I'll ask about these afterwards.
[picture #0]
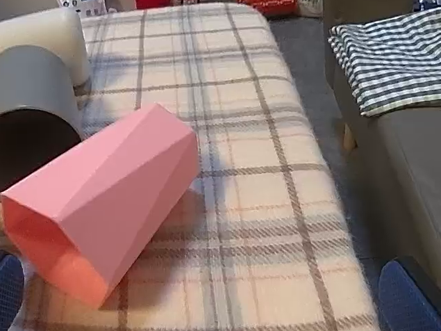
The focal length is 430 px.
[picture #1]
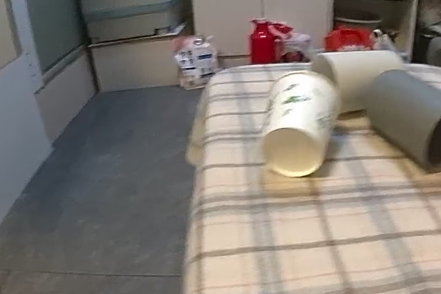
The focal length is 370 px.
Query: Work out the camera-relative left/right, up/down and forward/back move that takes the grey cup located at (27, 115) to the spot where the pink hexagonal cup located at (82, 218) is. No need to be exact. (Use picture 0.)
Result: 5cm right, 4cm down, 6cm back
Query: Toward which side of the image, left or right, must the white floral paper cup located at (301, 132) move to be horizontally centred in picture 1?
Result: Left
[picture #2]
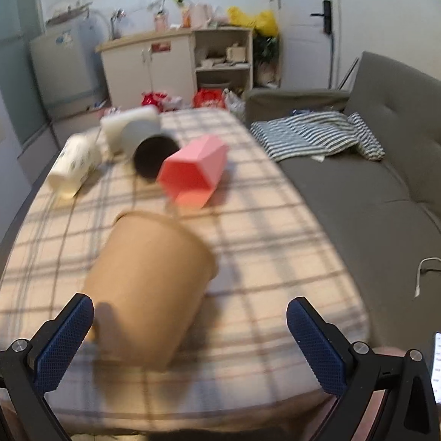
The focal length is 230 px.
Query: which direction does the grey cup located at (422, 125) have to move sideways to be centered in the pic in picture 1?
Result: Left
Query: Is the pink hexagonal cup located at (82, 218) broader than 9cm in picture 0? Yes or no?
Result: No
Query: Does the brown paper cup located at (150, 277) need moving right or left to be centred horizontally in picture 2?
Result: Right
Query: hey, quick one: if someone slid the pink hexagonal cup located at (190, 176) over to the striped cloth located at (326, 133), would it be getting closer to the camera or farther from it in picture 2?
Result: Farther
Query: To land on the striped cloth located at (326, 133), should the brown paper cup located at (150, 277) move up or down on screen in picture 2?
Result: Up
